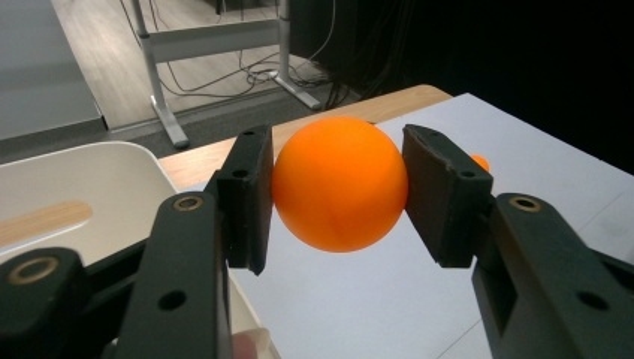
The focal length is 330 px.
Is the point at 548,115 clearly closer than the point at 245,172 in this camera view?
No

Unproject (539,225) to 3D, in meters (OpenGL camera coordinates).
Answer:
(0.048, -0.010, -0.069)

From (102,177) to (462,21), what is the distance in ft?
5.034

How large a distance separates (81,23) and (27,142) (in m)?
1.979

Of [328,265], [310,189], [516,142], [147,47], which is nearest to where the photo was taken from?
[310,189]

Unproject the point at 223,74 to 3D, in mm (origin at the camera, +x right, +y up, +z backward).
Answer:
(-654, 741, -2271)

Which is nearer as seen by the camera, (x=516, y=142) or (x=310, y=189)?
(x=310, y=189)

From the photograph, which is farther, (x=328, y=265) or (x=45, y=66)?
(x=45, y=66)

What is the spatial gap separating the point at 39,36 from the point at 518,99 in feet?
6.287

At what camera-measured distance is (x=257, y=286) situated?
0.302m

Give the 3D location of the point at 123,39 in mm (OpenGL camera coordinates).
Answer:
(-1573, 1139, -2618)

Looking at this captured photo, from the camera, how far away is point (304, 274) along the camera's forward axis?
31.6 cm

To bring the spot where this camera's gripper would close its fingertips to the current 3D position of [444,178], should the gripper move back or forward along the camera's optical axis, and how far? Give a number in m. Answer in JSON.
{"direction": "back", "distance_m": 0.023}

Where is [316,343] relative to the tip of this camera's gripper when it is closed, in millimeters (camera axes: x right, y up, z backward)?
(-5, -140, -159)

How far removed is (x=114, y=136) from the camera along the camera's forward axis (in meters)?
1.603

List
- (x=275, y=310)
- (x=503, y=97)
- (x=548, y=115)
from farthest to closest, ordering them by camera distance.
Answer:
(x=503, y=97)
(x=548, y=115)
(x=275, y=310)

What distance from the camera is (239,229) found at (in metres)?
0.084

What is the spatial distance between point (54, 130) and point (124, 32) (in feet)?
5.431

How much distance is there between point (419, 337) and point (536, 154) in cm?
39.2

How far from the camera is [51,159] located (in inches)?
7.91

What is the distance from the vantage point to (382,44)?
5.821ft

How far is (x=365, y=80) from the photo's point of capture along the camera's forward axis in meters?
1.963

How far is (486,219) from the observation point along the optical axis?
8.1 centimetres

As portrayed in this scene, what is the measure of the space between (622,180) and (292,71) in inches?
84.25

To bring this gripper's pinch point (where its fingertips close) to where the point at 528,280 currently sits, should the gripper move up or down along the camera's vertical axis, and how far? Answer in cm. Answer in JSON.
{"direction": "down", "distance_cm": 2.3}

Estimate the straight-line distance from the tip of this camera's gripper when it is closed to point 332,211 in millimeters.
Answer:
18

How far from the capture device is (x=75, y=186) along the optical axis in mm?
217
